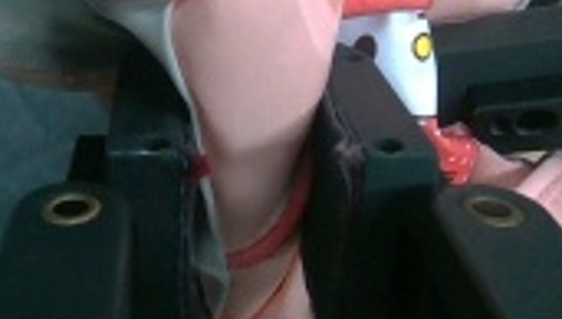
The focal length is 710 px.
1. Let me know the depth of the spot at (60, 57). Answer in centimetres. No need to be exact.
Roughly 9 centimetres from the viewpoint.
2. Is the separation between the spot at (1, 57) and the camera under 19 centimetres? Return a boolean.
True
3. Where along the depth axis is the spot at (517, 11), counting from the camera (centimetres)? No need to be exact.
It's 11 centimetres away.
